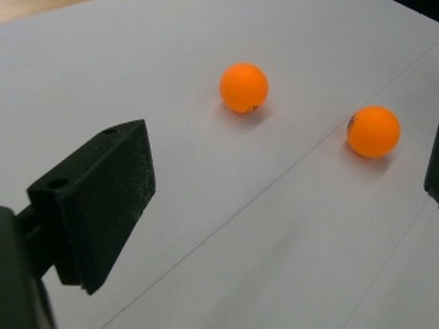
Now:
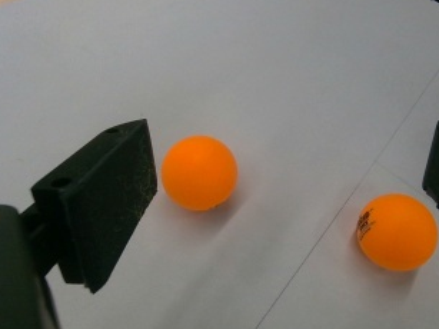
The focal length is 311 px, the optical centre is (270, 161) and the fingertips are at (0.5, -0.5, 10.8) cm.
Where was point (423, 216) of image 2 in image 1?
[391, 119]
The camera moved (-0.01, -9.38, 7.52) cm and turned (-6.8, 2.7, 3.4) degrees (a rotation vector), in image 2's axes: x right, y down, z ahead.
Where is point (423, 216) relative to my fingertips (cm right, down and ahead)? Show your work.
Match in image 1: (391, 119)
Lens distortion: small
Without the rotation = (391, 119) rotated by (6.8, -2.7, -3.4) degrees = (373, 75)
Parallax in y = 75 - 216 = -141 px
Pixels from centre = 75 - 161 = -86 px
Depth = (focal length × move down - pixels from centre × move ahead) / parallax = (311 × (-9.38) - (-86) × 7.52) / (-141) = (-2917.18 - (-646.72)) / (-141) = -2270.46 / (-141) = 16.1 cm
Right of the camera = (x - centre x) × depth / focal length = (423 - 270) × 16.1 / 311 = 7.9 cm
Down from the camera = (y - centre y) × depth / focal length = (216 - 161) × 16.1 / 311 = 2.8 cm
Offset = (right, down, depth) - fingertips = (7.9, 2.8, 16.1) - (0.5, -0.5, 10.8) = (7.4, 3.3, 5.3) cm
Is that point where the fingertips would close? no
